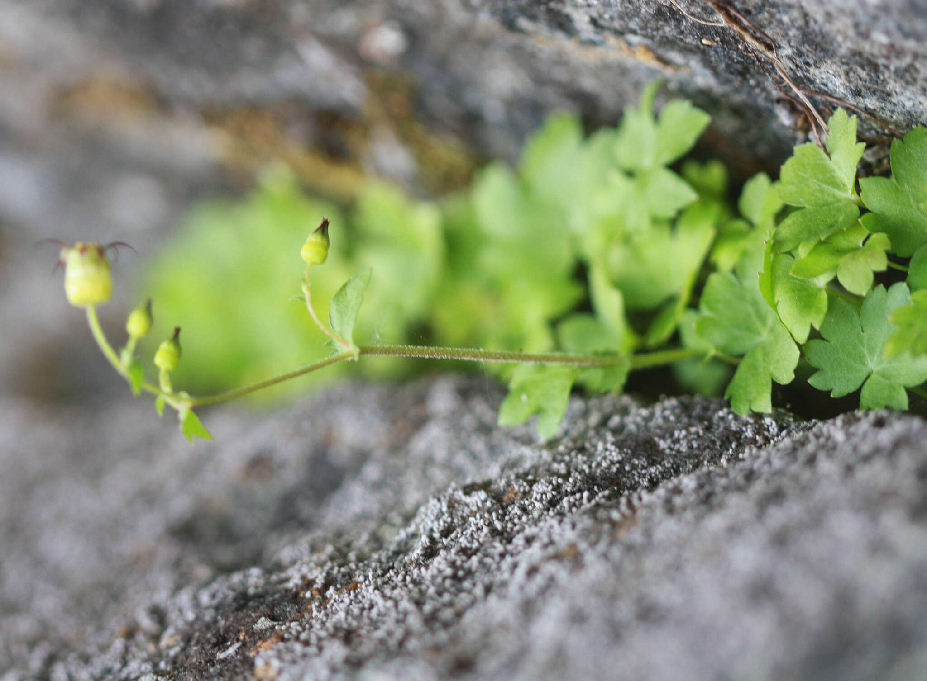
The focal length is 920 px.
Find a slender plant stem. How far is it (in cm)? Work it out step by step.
Position in the image: (402, 351)
Opposite edges: (115, 365), (736, 361)
Size in the image = sqrt((736 - 115)**2 + (365 - 361)**2) = 621 px
Physical size ~ 8.7 cm
Depth = focal length * physical size / size in the image = 920 * 8.7 / 621 = 12.9 cm
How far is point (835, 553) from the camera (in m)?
0.093
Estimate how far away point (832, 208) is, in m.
0.126
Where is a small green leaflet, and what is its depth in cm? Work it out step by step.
Position in the image: (747, 337)
Opposite edges: (725, 272), (771, 409)
Size in the image = sqrt((771 - 725)**2 + (409 - 272)**2) = 145 px
Physical size ~ 2.1 cm
Depth = focal length * physical size / size in the image = 920 * 2.1 / 145 = 13.3 cm
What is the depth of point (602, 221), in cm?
16.3
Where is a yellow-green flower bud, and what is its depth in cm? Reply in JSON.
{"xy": [86, 274], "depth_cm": 12.0}
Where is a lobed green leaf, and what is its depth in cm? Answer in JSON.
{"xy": [348, 306], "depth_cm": 12.3}
